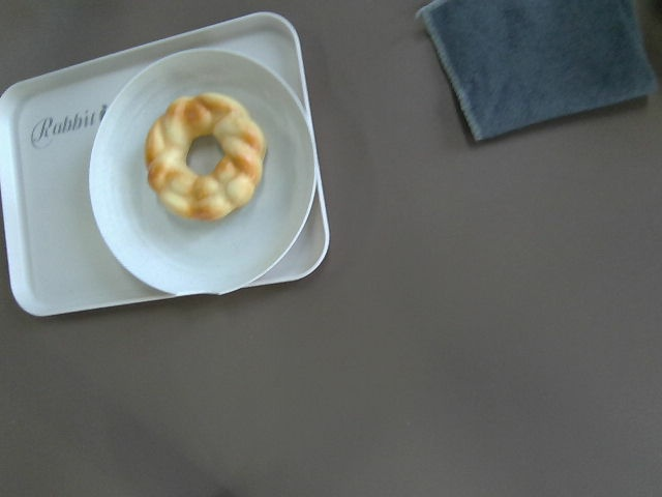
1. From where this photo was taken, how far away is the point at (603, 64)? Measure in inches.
Roughly 13.0 in
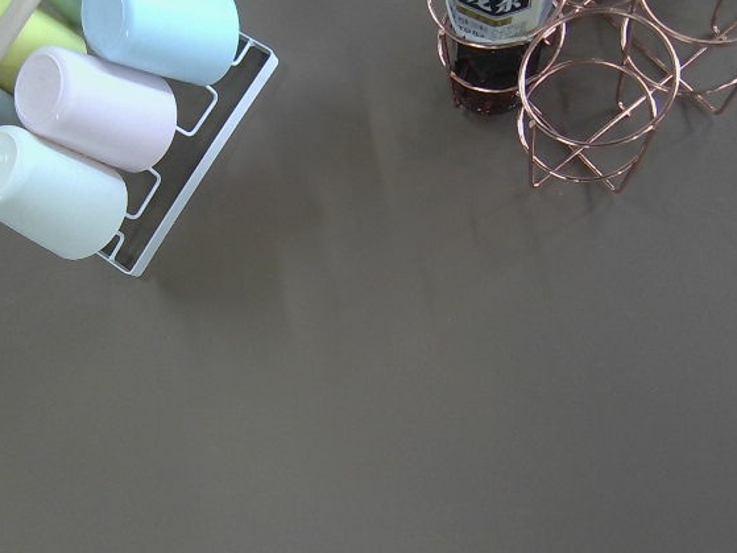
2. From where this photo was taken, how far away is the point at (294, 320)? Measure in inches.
Roughly 19.5 in
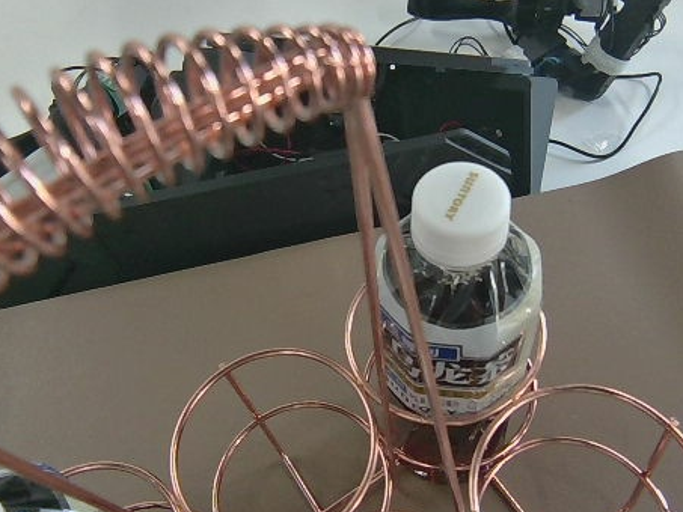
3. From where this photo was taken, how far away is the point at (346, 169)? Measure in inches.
Roughly 18.5 in
